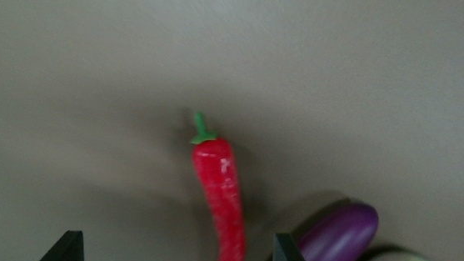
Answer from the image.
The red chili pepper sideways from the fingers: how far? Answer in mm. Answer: Right by 19 millimetres.
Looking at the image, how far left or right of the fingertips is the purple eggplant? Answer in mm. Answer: Right by 111 millimetres.
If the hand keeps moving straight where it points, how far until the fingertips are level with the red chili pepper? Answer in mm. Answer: 72 millimetres.
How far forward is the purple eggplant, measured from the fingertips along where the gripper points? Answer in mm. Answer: 65 millimetres.
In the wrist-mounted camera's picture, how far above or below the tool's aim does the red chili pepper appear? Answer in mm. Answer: Up by 27 millimetres.
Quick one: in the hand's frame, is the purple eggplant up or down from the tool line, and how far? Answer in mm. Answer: Down by 31 millimetres.
